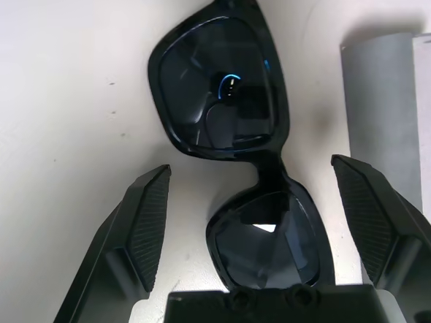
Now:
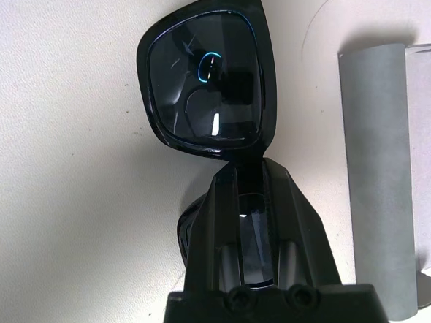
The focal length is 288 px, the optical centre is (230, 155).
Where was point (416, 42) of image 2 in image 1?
[424, 31]
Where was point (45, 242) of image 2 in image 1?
[34, 252]
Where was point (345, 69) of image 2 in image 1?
[348, 62]
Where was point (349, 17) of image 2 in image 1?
[352, 6]
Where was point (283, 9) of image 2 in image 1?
[280, 0]
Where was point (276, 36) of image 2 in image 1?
[273, 29]
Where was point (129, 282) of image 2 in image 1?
hidden
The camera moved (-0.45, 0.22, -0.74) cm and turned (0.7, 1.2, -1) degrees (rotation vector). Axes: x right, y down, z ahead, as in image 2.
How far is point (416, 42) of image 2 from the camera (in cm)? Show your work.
Same point in image 1: (424, 31)
Lens distortion: small
With the camera's turn undone = (424, 31) rotated by (-0.7, -1.2, 1) degrees = (416, 40)
Shift in y = 40 − 42 = -2 px, too small to triangulate
Depth by eye ≈ 17.1 cm
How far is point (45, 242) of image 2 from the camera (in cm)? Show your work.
Same point in image 1: (34, 252)
Lens distortion: small
With the camera's turn undone = (34, 252) rotated by (-0.7, -1.2, 1) degrees = (22, 254)
Shift in x = 22 − 45 = -23 px
Pixels from centre = 22 − 230 = -208 px
Depth = (focal length × move right − pixels from centre × move ahead) / shift = (288 × (-0.45) − (-208) × (-0.74)) / (-23) = (-129.6 − 153.92) / (-23) = -283.52 / (-23) = 12.3 cm
